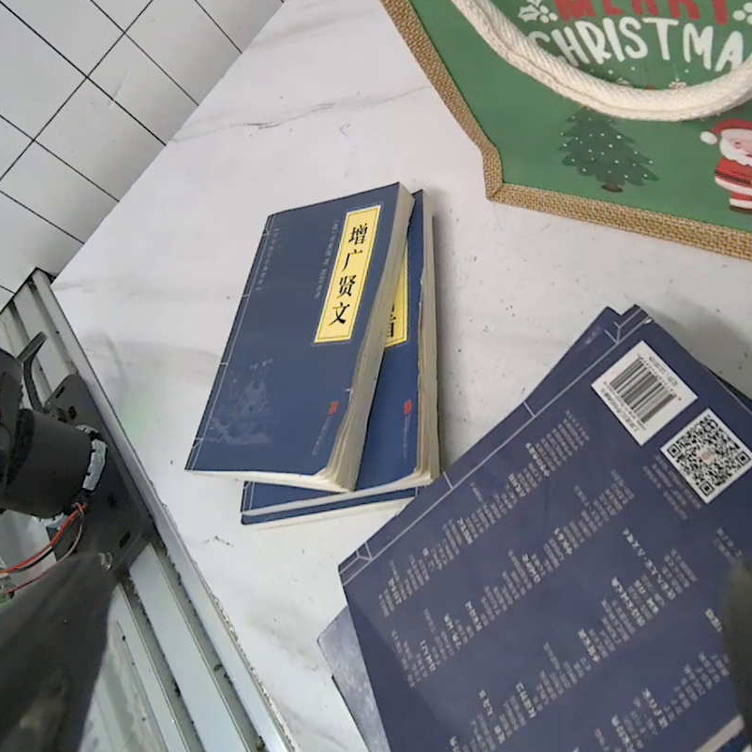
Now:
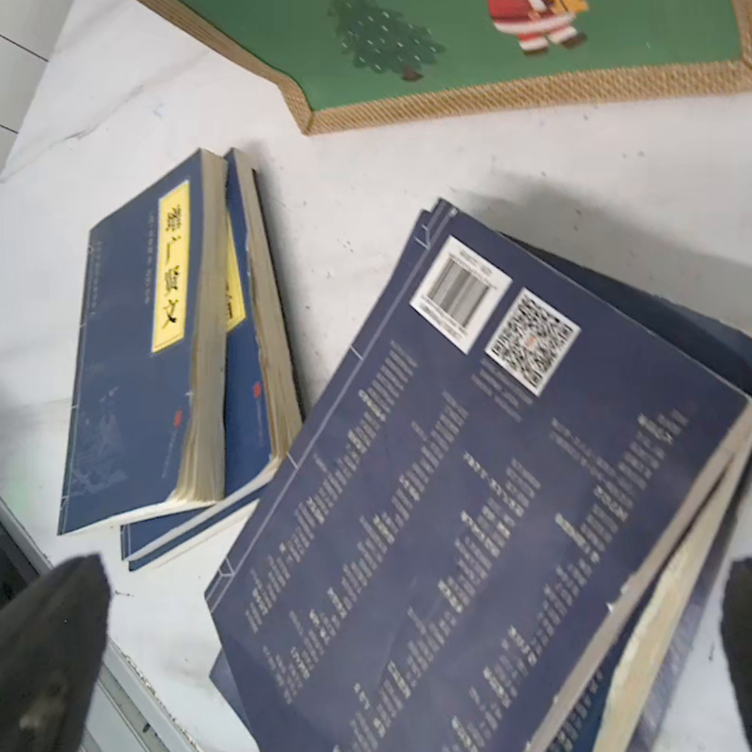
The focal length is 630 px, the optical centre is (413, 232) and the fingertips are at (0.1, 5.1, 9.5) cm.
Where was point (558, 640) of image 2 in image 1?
[692, 714]
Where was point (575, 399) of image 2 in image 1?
[743, 518]
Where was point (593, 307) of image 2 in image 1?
out of view
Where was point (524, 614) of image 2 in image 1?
[661, 683]
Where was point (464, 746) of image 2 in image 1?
out of view
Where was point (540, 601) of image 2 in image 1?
[679, 677]
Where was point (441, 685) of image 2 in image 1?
[567, 718]
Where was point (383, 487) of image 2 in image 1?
[536, 532]
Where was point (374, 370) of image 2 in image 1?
[544, 429]
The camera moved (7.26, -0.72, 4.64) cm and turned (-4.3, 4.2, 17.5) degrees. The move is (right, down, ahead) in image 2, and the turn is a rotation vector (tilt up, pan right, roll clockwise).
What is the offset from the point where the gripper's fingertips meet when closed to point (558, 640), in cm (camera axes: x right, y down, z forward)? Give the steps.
Match in image 1: (692, 714)
Lens distortion: small
Corrected for the turn = (692, 714) rotated by (4.3, -4.2, -17.5) degrees = (741, 540)
Shift in x = 741 - 558 = 183 px
Pixels from centre = 741 - 413 = 328 px
Depth = (focal length * move right - pixels from centre * move ahead) / shift = (630 * 7.26 - 328 * 4.64) / 183 = (4573.8 - 1521.92) / 183 = 3051.88 / 183 = 16.7 cm
Right of the camera: about 3.9 cm
Down from the camera: about 10.1 cm
From the fingertips = (right, down, depth) - fingertips = (3.9, 10.1, 16.7) - (0.1, 5.1, 9.5) = (3.8, 5.0, 7.2) cm
If I closed now, would that point be between the fingertips? no
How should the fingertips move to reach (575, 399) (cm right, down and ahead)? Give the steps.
Match in image 1: (743, 518)
Lens distortion: small
Corrected for the turn = (743, 518) rotated by (4.3, -4.2, -17.5) degrees = (738, 356)
Shift in x = 738 - 575 = 163 px
Pixels from centre = 738 - 413 = 325 px
Depth = (focal length * move right - pixels from centre * move ahead) / shift = (630 * 7.26 - 325 * 4.64) / 163 = (4573.8 - 1508) / 163 = 3065.8 / 163 = 18.8 cm
Right of the camera: about 4.9 cm
Down from the camera: about 4.7 cm
From the fingertips = (right, down, depth) - fingertips = (4.9, 4.7, 18.8) - (0.1, 5.1, 9.5) = (4.8, -0.4, 9.3) cm
If I closed now, would that point be between the fingertips? no
